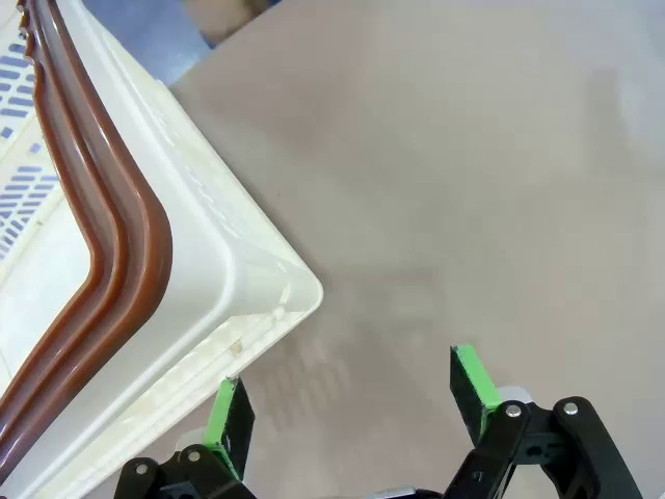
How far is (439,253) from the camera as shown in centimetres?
25.7

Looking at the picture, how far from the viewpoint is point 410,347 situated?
25.1cm

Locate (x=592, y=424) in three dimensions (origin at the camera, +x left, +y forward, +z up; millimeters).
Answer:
(-71, 77, -46)

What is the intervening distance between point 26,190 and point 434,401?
38.9cm

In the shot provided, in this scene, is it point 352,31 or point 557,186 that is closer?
point 557,186

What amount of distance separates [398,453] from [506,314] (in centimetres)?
12.6

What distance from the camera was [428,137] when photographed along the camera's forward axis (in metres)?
0.27

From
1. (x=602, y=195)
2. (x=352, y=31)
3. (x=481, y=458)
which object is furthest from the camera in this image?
(x=352, y=31)

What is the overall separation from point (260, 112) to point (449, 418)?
27.8cm

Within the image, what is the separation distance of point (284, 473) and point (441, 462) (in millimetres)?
117

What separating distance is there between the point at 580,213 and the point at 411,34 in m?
0.20

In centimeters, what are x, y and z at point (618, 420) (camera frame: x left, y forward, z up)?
(-22.9, 21.7, -13.2)

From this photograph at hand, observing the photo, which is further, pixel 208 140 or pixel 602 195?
pixel 208 140

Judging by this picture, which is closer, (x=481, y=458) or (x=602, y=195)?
(x=481, y=458)

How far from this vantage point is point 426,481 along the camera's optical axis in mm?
235

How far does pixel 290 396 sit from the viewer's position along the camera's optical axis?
0.26 m

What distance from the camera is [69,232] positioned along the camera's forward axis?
0.30m

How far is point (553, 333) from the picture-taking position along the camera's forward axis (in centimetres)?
23.7

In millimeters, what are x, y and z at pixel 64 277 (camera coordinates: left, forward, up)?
(258, 298, -21)

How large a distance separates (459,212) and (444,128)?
0.221 feet

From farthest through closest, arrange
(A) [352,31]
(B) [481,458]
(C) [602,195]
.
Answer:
(A) [352,31] > (C) [602,195] > (B) [481,458]

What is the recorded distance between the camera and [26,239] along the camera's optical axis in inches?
11.81

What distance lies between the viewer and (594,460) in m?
0.07
